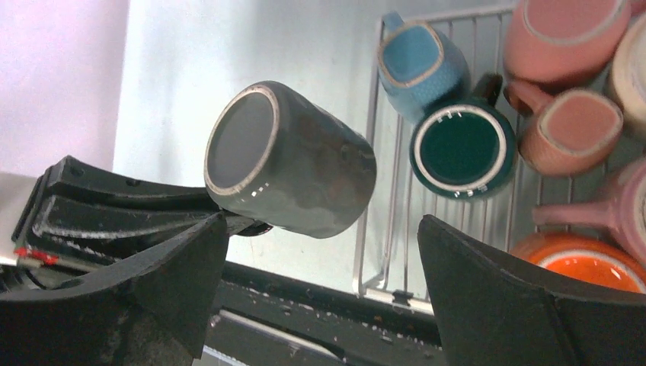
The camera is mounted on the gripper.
Q: Which horizontal direction, as seen in the wrist camera image, should the dark teal mug at <463, 141> be moved so it's aligned with the gripper?
Options: right | left
A: left
Q: Looking at the image, are the gripper's fingertips to the left or to the right of the pink mug at <570, 136>?
Options: left | right
A: left
Q: Which is farther from the gripper's fingertips, the grey cup at <290, 164> or the orange mug at <573, 255>?
Options: the orange mug | the grey cup
A: the orange mug
Q: Is the dark teal mug at <463, 141> farther from the camera than the grey cup at <290, 164>? Answer farther if so, closer if not.
Options: farther | closer
A: farther
Q: Vertically in the frame, which direction is the dark teal mug at <463, 141> from the orange mug at <573, 255>: down or up?
Options: up | down
A: up
Q: Which way in the image, up or down, should the robot move the pink mug at <570, 136> to put it at the orange mug at <573, 255>?
Options: up | down
A: down
